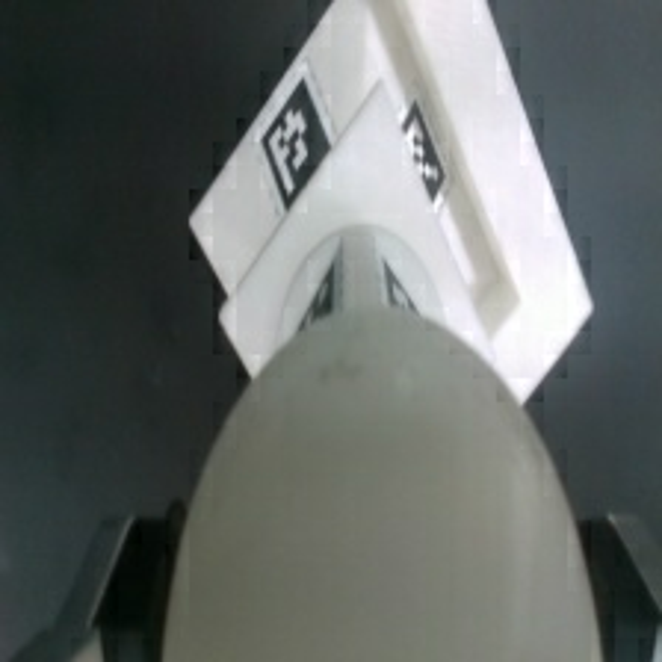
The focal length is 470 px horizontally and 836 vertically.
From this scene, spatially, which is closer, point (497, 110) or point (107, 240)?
point (497, 110)

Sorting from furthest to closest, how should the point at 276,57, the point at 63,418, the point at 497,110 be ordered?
the point at 63,418 > the point at 276,57 > the point at 497,110

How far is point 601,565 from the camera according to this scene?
0.087 m

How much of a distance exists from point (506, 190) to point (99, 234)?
153 mm

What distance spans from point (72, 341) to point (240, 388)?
0.068 meters

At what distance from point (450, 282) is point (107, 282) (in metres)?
0.136

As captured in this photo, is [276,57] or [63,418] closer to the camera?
[276,57]

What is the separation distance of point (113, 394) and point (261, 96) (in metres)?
0.094

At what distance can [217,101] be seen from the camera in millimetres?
178

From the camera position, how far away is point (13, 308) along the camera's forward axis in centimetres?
18.7

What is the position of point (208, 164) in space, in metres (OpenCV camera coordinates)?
(-0.049, -0.035, 0.181)

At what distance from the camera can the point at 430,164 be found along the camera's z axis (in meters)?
0.170

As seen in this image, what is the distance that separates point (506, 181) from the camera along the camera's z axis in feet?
0.518

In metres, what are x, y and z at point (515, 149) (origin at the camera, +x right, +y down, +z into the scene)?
(0.060, -0.033, 0.156)

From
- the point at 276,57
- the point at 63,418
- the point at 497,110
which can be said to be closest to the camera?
the point at 497,110

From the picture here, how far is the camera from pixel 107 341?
0.192 meters

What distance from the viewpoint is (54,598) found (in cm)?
21.1

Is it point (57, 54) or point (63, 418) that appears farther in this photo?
point (63, 418)

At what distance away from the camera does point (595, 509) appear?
0.714ft

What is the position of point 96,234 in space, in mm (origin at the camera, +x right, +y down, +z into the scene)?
(-94, -20, 184)

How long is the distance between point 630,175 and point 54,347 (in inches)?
9.40

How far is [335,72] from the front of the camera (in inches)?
6.39

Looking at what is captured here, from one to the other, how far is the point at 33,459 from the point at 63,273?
5.0 centimetres
